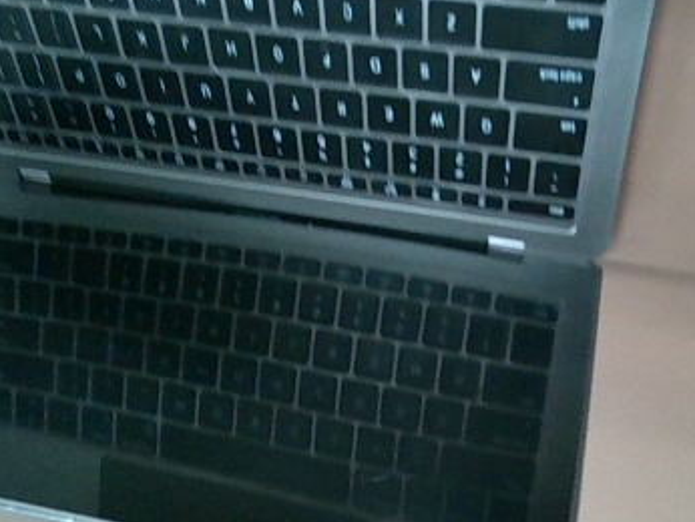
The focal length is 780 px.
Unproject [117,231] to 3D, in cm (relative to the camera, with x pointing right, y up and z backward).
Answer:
(-9.1, 1.1, -32.9)

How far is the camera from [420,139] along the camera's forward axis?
305 millimetres

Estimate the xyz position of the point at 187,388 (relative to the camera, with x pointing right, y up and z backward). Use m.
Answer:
(-0.043, -0.035, -0.217)

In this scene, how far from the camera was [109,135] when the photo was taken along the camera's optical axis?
354mm

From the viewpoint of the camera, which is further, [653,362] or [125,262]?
[653,362]

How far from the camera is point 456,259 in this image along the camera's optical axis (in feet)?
1.02

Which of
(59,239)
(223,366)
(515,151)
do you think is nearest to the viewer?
(223,366)

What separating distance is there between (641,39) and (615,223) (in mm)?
77

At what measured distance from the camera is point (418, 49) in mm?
284

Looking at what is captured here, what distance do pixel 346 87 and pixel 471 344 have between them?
0.12 meters

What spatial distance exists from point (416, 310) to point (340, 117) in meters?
0.09

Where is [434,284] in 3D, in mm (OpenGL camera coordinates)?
(33, -9, -288)

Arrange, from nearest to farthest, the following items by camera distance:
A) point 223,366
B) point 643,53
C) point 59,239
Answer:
1. point 223,366
2. point 643,53
3. point 59,239

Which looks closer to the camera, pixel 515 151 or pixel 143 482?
pixel 143 482

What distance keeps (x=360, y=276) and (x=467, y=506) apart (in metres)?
0.14

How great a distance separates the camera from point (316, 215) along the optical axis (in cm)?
34.2

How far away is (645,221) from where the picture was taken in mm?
299

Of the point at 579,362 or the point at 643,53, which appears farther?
the point at 643,53

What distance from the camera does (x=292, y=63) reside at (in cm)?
30.5

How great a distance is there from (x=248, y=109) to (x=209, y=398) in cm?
14.6

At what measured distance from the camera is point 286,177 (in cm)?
33.5

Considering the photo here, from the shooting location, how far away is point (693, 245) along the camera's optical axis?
0.30m

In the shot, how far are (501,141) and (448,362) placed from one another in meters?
0.10
